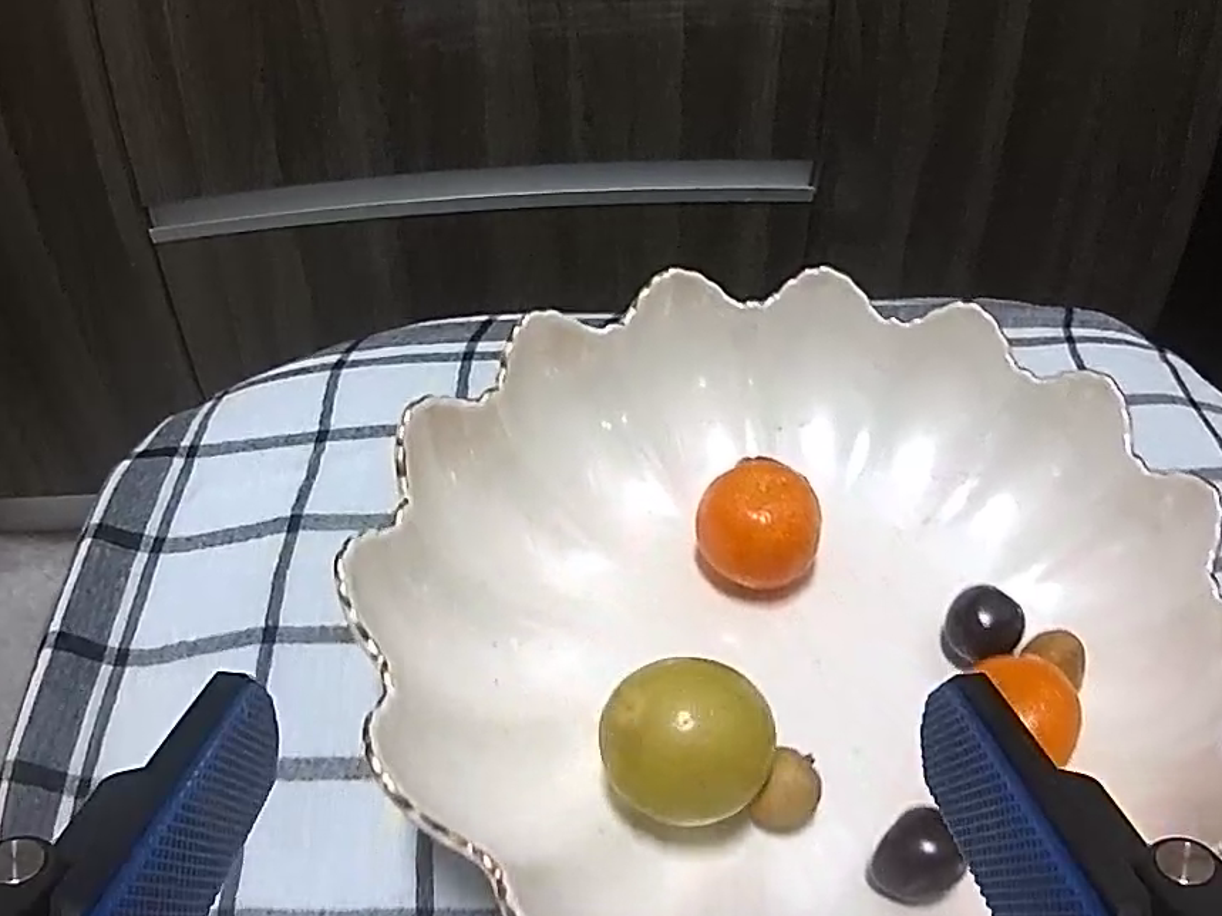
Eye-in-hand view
Which way, left or right, should the green fruit located at (x=683, y=723) be dragged across the image to reach the dark blueberry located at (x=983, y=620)? right
Compared to the dark blueberry, is the white scalloped bowl located at (x=534, y=569) more to the left or to the right in this photo? left
Does the green fruit located at (x=683, y=723) measure narrower than 3 cm? no
Considering only the image's vertical axis, to reach the green fruit located at (x=683, y=723), which way does the white scalloped bowl located at (x=534, y=569) need to move? down
